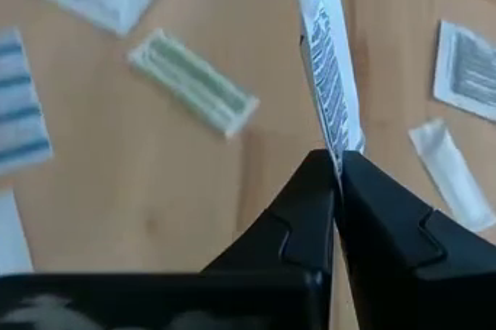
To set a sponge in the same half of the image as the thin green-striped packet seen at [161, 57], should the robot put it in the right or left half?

left

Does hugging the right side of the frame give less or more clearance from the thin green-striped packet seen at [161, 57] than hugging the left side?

more

